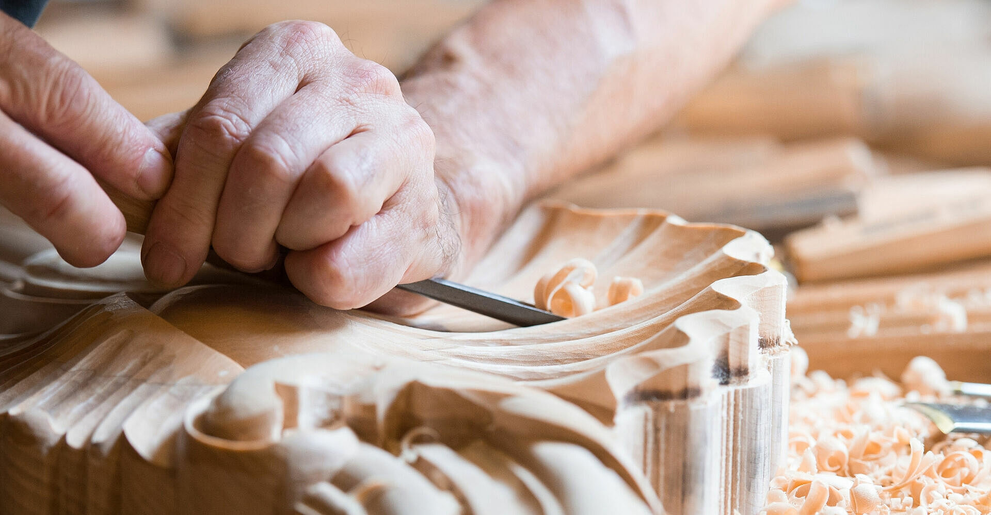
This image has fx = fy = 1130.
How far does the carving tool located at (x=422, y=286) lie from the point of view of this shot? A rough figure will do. 38 centimeters
